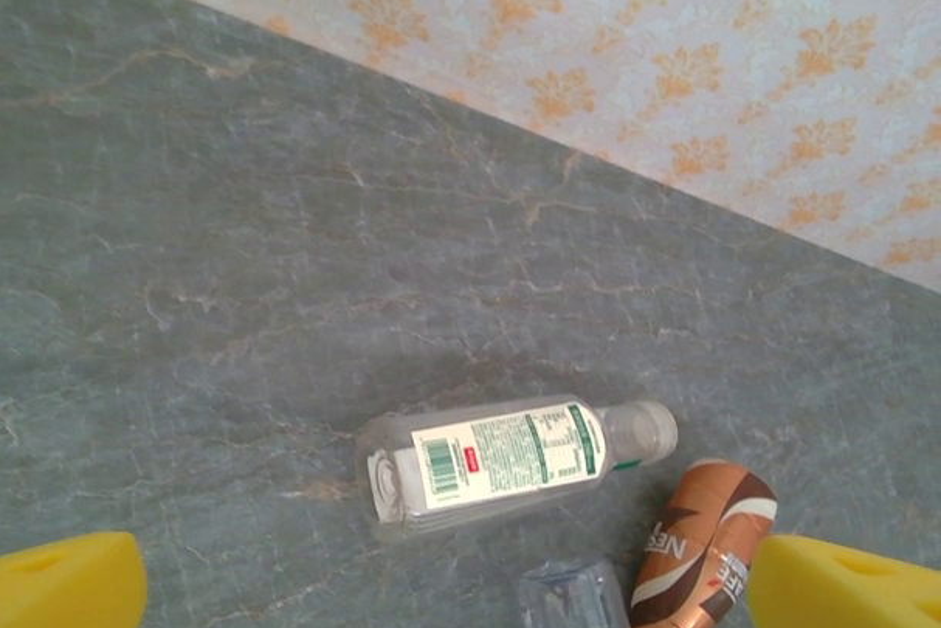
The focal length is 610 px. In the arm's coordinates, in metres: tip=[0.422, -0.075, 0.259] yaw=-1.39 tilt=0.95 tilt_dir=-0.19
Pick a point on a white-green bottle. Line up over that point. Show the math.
White-green bottle: pixel (450, 467)
Spot straight below the gripper: (227, 589)
Gap right in the picture ≈ 0.087 m
Gap up in the picture ≈ 0.054 m
Picture right, in the arm's axes = (cos(yaw), sin(yaw)) = (cos(-1.39), sin(-1.39)) = (0.180, -0.984)
Picture up, in the arm's axes = (-sin(yaw), cos(yaw)) = (0.984, 0.180)
Move = gap right * picture right + gap up * picture up = 0.087 * (0.180, -0.984) + 0.054 * (0.984, 0.180) = (0.069, -0.076) m
Target = tip + move = (0.422, -0.075) + (0.069, -0.076) = (0.491, -0.151) m
Length of the move = sqrt(0.069^2 + (-0.076)^2) = 0.103 m
Lined up to begin with (within 0.02 m)? 0.103 >= 0.02, so no
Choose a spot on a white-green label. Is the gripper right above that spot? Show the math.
White-green label: pixel (515, 452)
Spot straight below the gripper: (227, 589)
Gap right in the picture ≈ 0.125 m
Gap up in the picture ≈ 0.066 m
Picture right, in the arm's axes = (cos(yaw), sin(yaw)) = (cos(-1.39), sin(-1.39)) = (0.180, -0.984)
Picture up, in the arm's axes = (-sin(yaw), cos(yaw)) = (0.984, 0.180)
Move = gap right * picture right + gap up * picture up = 0.125 * (0.180, -0.984) + 0.066 * (0.984, 0.180) = (0.087, -0.111) m
Target = tip + move = (0.422, -0.075) + (0.087, -0.111) = (0.509, -0.186) m
Length of the move = sqrt(0.087^2 + (-0.111)^2) = 0.141 m
Lined up (within 0.02 m)? 0.141 >= 0.02, so no
